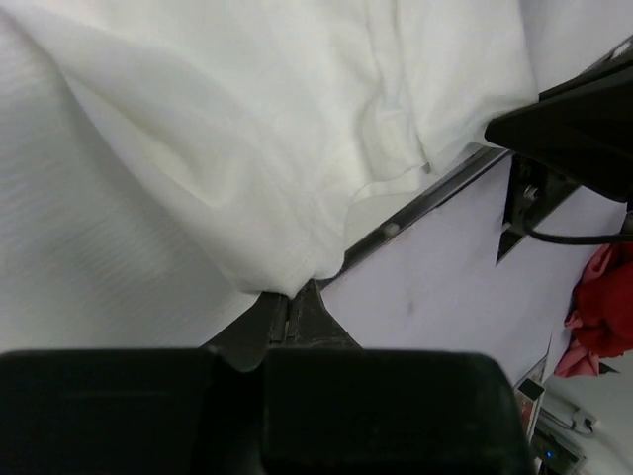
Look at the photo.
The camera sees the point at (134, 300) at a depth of 16.1 centimetres.
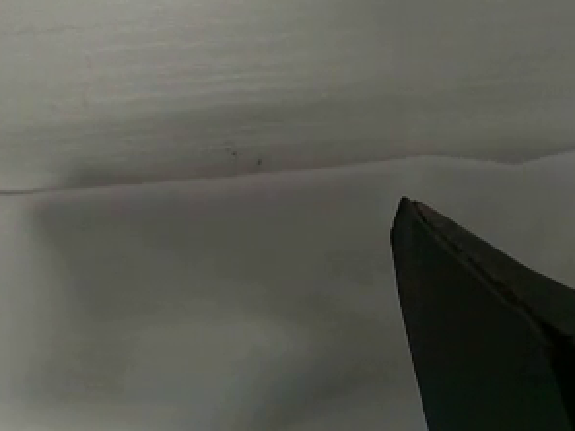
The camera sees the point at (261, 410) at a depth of 19.1 centimetres.
